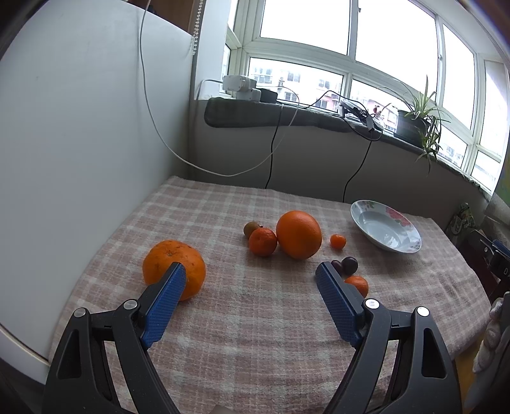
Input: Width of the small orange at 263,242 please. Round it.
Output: 4 cm
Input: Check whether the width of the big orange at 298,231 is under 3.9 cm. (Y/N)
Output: N
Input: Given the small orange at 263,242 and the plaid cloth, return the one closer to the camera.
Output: the plaid cloth
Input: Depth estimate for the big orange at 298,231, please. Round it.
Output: 25 cm
